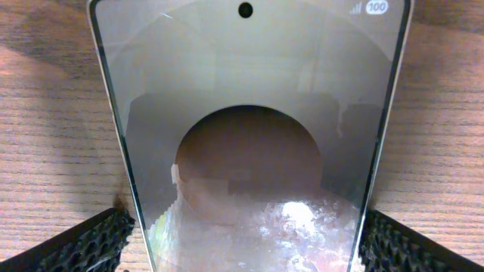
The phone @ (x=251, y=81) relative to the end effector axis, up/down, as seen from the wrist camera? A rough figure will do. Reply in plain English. The tool-frame vertical offset from the gripper line to the phone comes out to 6 centimetres up.
